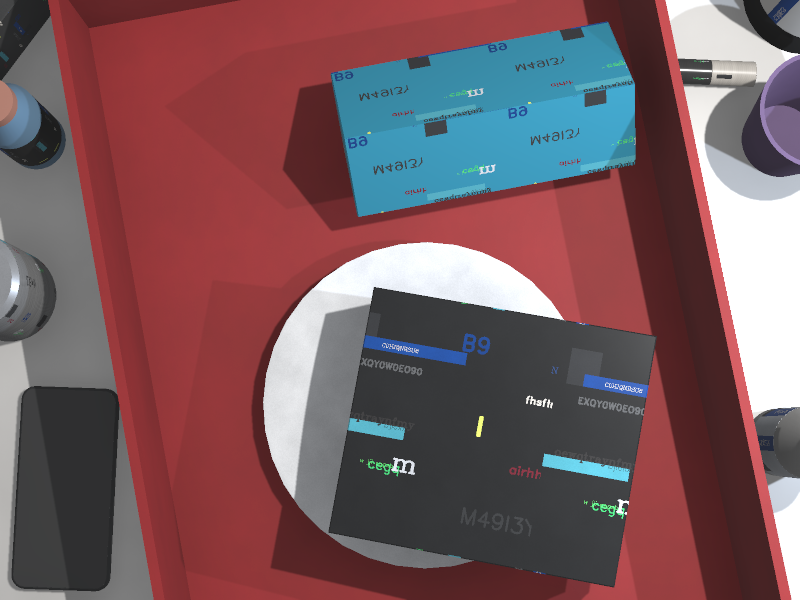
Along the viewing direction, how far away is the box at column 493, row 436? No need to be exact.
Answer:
101 cm
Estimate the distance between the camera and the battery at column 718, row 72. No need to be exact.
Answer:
112 cm
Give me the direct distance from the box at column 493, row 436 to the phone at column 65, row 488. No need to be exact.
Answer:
32 cm
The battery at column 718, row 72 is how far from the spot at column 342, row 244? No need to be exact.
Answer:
30 cm
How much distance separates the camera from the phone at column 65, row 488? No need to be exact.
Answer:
110 cm
